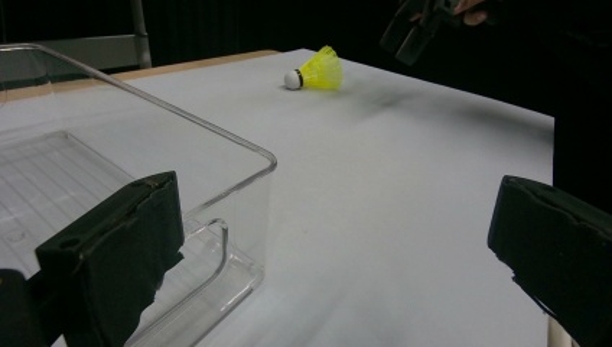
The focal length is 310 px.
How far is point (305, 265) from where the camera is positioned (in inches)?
7.66

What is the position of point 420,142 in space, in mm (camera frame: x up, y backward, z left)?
(37, -369, -135)

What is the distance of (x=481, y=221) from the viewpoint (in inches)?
10.10

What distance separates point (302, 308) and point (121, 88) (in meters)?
0.17

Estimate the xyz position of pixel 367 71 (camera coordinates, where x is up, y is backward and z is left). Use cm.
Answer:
(19.7, -60.4, -11.8)

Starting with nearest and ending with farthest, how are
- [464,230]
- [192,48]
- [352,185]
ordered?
[464,230] < [352,185] < [192,48]

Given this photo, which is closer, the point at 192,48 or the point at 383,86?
the point at 383,86

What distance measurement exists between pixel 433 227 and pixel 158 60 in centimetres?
174.0

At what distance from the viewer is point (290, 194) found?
0.829 feet

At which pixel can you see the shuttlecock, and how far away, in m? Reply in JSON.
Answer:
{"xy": [318, 71], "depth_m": 0.469}

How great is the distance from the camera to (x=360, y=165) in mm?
306

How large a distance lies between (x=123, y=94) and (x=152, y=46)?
1.65 meters

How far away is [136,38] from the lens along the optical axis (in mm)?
1536

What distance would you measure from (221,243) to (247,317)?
0.05 m

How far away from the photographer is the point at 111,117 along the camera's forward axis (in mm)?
224

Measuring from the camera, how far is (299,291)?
0.586ft

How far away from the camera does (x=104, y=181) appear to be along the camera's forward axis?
0.23 metres

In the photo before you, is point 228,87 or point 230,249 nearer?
point 230,249
